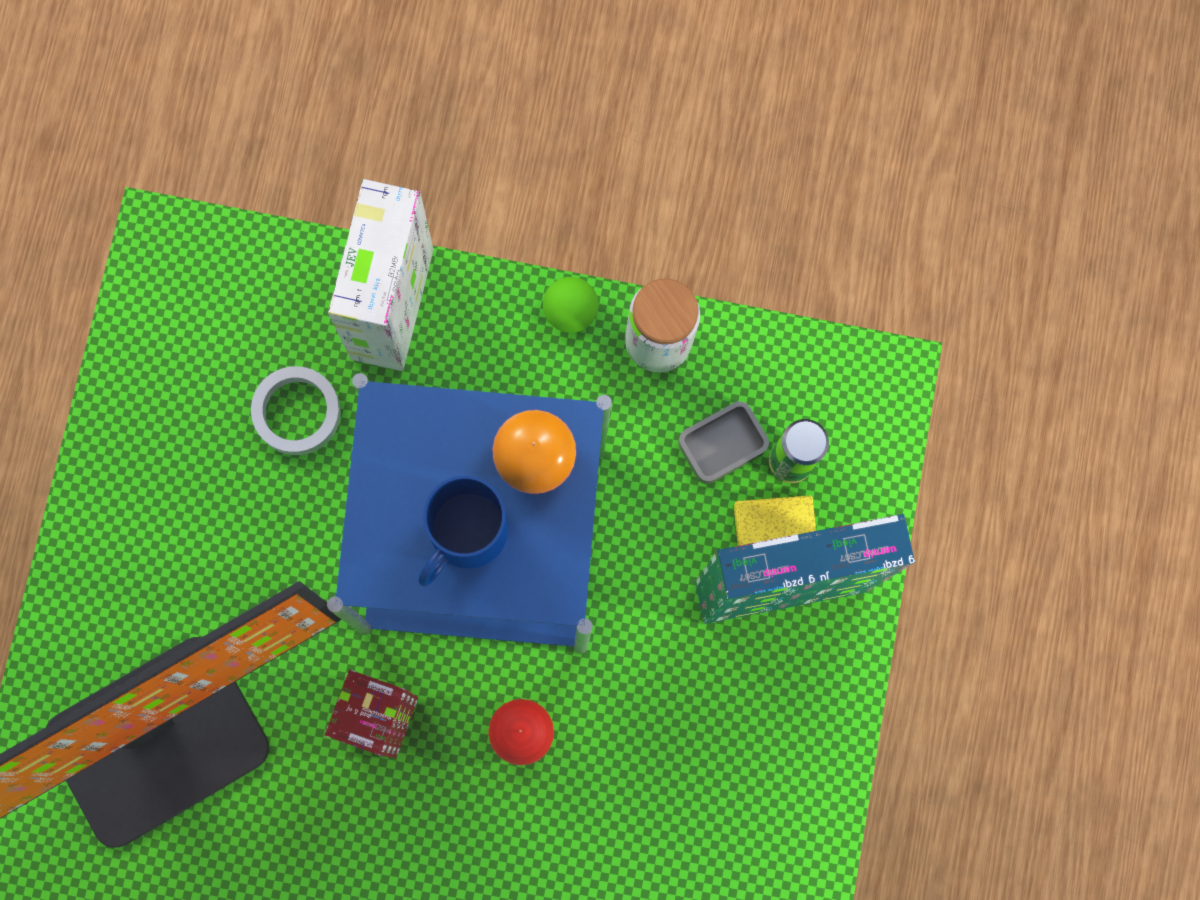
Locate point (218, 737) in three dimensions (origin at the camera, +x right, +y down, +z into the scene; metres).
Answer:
(-0.438, 0.330, 2.086)

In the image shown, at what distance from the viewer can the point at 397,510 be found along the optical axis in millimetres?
1854

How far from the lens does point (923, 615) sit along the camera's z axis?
9.475 feet

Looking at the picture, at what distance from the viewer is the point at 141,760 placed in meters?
2.08

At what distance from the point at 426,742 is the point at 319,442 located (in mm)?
372

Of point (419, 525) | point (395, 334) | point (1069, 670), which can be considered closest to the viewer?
point (419, 525)

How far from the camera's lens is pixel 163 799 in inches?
81.57

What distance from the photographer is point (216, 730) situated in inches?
82.17

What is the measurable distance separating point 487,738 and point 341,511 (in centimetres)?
31.8

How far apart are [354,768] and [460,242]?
1136 millimetres

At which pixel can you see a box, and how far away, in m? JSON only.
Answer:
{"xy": [382, 275], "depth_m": 1.970}

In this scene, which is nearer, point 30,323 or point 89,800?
point 89,800

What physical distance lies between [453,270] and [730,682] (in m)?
0.60

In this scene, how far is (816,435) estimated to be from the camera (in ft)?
6.69

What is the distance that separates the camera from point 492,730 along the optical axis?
2.05 meters

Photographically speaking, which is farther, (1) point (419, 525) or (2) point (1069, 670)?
(2) point (1069, 670)

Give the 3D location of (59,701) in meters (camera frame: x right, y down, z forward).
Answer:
(-0.625, 0.291, 2.099)

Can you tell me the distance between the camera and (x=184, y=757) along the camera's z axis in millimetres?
2081
